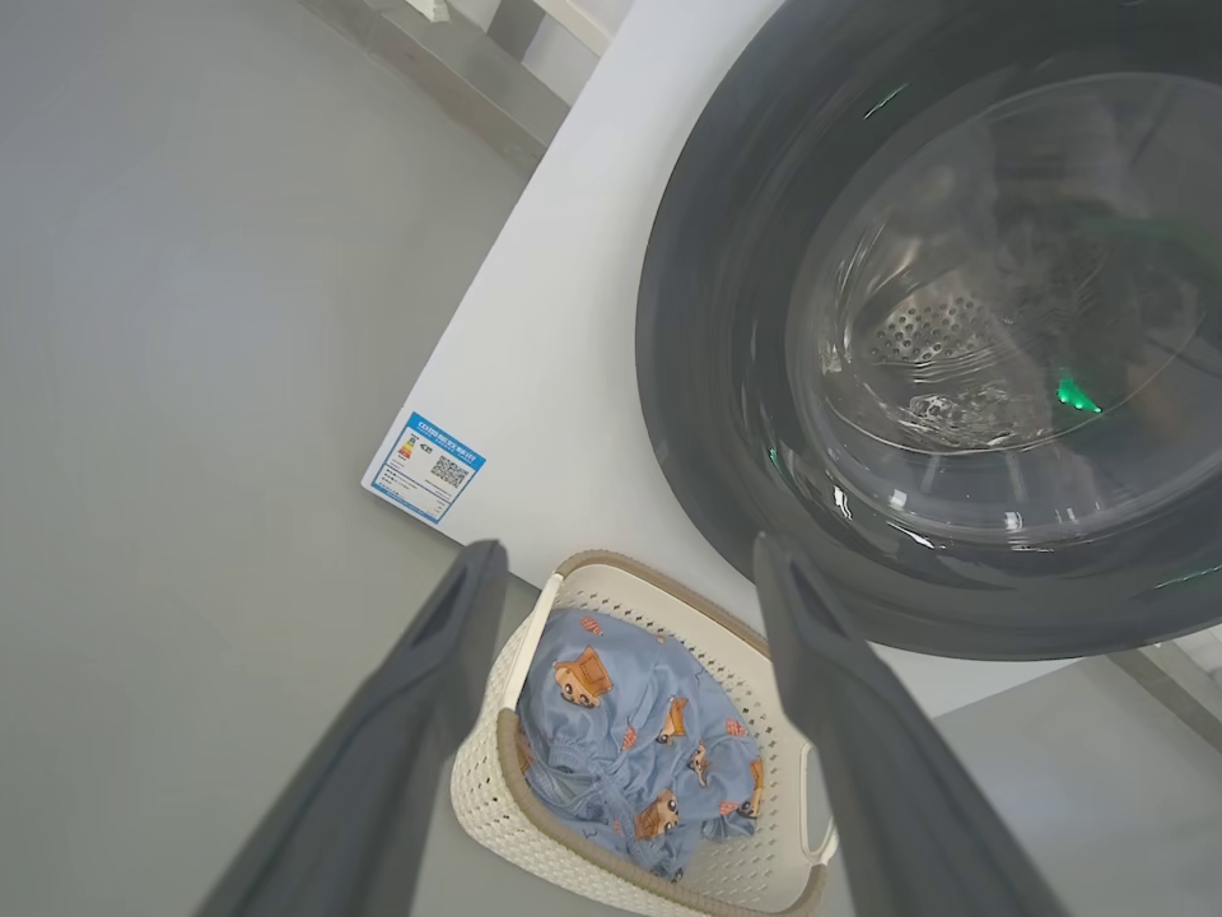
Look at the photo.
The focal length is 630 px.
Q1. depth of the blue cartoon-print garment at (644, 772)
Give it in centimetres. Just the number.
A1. 48

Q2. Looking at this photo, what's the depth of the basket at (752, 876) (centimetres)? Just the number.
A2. 48

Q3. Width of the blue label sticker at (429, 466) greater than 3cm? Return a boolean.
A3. true

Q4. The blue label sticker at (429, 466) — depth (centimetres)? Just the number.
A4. 51

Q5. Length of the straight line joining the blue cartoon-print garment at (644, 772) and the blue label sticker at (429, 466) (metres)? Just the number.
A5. 0.29

